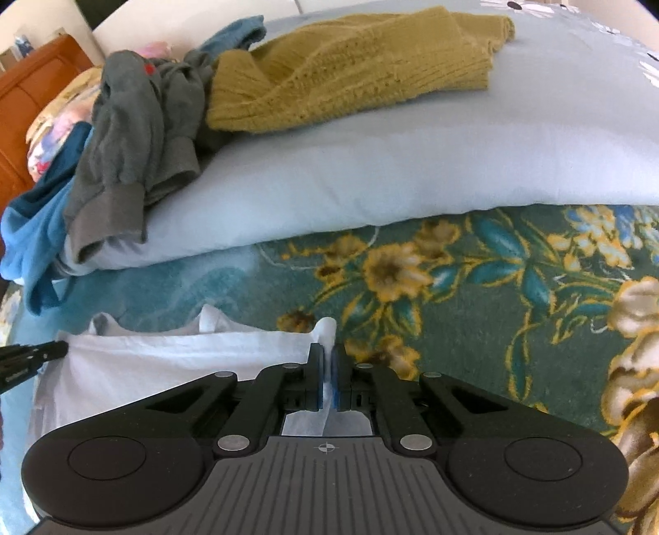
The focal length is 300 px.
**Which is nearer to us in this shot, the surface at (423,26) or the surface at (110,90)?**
the surface at (423,26)

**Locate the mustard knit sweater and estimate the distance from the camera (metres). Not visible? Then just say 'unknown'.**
(350,70), 0.202 meters

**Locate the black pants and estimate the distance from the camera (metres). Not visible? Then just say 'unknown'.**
unknown

